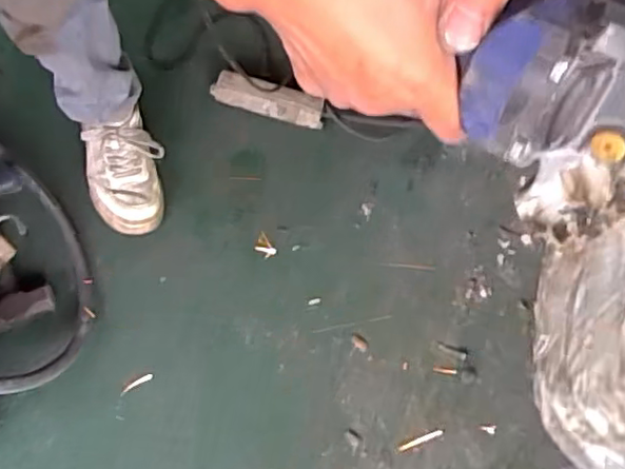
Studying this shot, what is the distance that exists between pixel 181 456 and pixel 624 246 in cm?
66.3

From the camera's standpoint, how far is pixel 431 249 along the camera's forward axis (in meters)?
1.05

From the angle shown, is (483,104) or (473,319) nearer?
(483,104)

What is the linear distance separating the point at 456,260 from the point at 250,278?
1.056 ft

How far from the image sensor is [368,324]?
3.319 ft

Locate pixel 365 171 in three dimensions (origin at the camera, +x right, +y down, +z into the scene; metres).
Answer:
(0.080, -0.105, 1.089)

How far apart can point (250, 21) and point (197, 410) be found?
638 mm

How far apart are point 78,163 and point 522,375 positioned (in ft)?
2.43

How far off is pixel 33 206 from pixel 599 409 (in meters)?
0.80

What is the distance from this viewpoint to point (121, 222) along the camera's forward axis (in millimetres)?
961

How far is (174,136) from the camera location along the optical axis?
103.0cm

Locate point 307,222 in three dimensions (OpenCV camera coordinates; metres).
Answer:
(-0.013, -0.021, 1.050)

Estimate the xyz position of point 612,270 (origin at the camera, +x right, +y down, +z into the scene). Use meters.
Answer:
(0.185, 0.020, 0.452)

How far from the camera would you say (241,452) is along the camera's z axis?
0.93 m

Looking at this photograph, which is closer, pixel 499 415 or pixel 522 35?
pixel 522 35

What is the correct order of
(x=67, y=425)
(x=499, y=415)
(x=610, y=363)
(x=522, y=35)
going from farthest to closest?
(x=499, y=415) > (x=67, y=425) > (x=610, y=363) > (x=522, y=35)

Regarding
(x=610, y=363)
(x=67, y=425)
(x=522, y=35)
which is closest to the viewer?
(x=522, y=35)

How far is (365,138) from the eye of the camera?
1.07 metres

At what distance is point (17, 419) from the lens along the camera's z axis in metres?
0.90

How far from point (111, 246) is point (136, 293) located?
84mm

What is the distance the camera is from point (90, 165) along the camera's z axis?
3.177 ft

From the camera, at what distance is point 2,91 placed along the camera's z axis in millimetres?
1039
